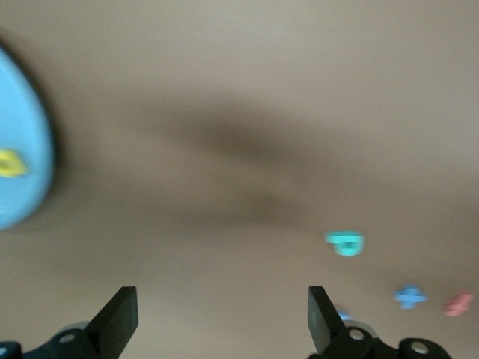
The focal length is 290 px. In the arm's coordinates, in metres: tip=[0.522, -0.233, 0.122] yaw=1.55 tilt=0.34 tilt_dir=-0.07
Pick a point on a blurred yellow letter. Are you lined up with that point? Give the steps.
Blurred yellow letter: pixel (10, 164)
Going straight down, the gripper lands at: (232, 193)
Offset right in the image: about -0.196 m
Offset up in the image: about 0.038 m
Image right, in the arm's axes = (cos(yaw), sin(yaw)) = (cos(1.55), sin(1.55)) = (0.021, 1.000)
Image up, in the arm's axes = (-sin(yaw), cos(yaw)) = (-1.000, 0.021)
Move = offset right * image right + offset up * image up = -0.196 * (0.021, 1.000) + 0.038 * (-1.000, 0.021) = (-0.042, -0.195) m
Goal = tip + move = (0.522, -0.233) + (-0.042, -0.195) = (0.480, -0.428) m
Distance to move = sqrt((-0.042)^2 + (-0.195)^2) = 0.199 m
Lined up (within 0.02 m)? 0.199 >= 0.02, so no
